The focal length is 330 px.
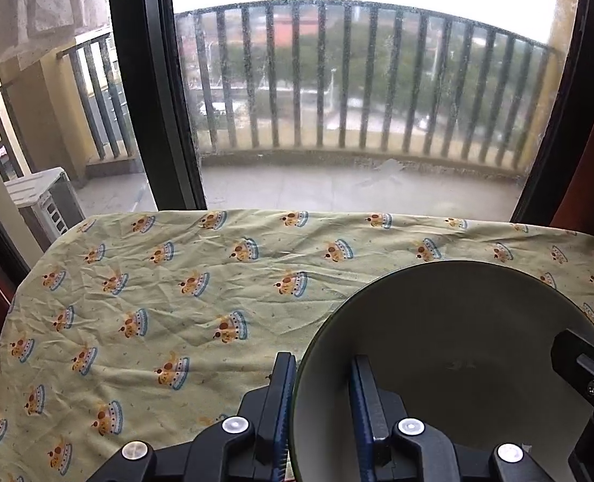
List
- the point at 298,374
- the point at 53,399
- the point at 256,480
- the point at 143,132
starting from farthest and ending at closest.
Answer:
the point at 143,132
the point at 53,399
the point at 298,374
the point at 256,480

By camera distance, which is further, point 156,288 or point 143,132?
point 143,132

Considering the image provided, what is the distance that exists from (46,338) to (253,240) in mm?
308

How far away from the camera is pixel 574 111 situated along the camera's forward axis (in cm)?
42.3

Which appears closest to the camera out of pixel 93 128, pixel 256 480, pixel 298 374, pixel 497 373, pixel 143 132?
pixel 256 480

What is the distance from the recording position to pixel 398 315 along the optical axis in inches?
4.96

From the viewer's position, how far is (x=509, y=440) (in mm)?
101

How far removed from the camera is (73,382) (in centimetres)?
27.8

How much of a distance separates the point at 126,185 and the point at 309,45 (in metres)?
1.921

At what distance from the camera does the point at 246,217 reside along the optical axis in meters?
0.467

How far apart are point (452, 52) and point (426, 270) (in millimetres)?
519

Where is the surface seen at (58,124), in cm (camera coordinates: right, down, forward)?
(-166.9, -86.3, 177.6)

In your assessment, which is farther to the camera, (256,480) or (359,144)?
(359,144)

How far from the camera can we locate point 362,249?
41.3 centimetres

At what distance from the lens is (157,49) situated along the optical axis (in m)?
0.449

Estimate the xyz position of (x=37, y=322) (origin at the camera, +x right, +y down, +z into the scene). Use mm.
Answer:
(-350, 95, 333)

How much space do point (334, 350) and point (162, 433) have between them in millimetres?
237

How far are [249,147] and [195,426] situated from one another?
520 millimetres

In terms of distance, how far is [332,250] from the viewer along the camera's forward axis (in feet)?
1.354

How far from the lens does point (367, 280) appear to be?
375mm

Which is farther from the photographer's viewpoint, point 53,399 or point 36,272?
point 36,272

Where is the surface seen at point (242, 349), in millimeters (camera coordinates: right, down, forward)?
(-55, 106, 312)

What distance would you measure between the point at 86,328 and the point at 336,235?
0.340 m
